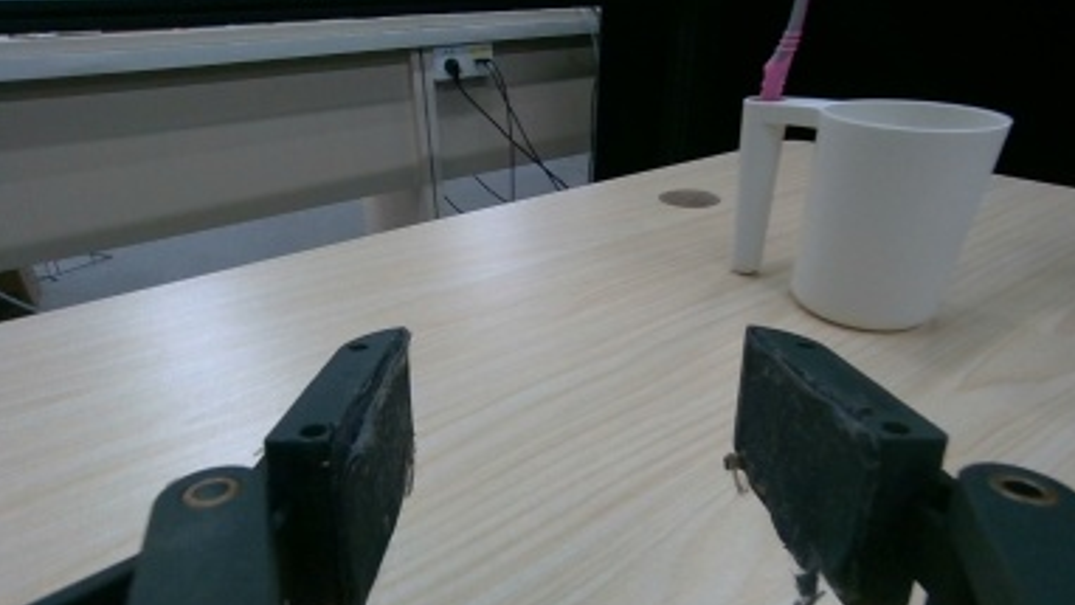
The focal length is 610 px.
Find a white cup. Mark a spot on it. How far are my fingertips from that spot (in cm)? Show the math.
Where the fingertips would meet: pixel (580, 367), depth: about 11.4 cm
White cup: pixel (907, 153), depth: about 25.2 cm
Ahead = object depth - fingertip depth = 25.2 - 11.4 = 13.8 cm
Right of the fingertips: about 14.8 cm
Down from the fingertips: about -8.0 cm
Distance = sqrt(ahead^2 + right^2 + down^2) = sqrt(13.8^2 + 14.8^2 + (-8.0)^2) = 21.8 cm
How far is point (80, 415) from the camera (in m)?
0.26
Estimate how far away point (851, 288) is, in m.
0.29
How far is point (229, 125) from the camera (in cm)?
131.8
